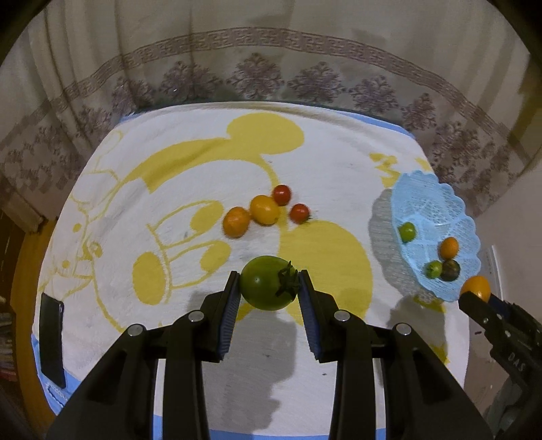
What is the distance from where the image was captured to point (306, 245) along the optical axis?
276mm

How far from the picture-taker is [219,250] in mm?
268

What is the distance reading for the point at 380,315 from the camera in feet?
0.745

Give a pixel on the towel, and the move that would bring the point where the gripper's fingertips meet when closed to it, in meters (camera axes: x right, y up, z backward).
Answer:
(325, 162), offset (0.099, 0.140, -0.213)

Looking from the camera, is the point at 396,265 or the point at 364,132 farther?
the point at 364,132

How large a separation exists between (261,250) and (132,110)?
1.900 ft

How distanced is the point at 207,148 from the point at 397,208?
33.6 centimetres

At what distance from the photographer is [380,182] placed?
0.322 meters

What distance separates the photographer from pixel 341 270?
0.848ft

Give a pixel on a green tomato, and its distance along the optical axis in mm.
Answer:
(268, 287), 105 mm

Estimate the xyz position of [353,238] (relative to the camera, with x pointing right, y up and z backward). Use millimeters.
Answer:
(120, -21, -279)

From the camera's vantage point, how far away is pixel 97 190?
0.298 metres

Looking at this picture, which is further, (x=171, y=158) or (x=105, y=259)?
(x=171, y=158)

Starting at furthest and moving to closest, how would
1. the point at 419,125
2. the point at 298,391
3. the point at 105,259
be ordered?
the point at 419,125
the point at 105,259
the point at 298,391

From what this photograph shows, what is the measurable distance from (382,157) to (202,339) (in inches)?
15.93

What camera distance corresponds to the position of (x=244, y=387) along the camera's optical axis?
18.7 cm

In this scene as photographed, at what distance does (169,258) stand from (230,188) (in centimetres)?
13.8

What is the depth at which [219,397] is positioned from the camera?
0.582 ft

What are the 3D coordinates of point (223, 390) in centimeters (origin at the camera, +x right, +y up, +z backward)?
(-5.4, -19.8, -18.2)
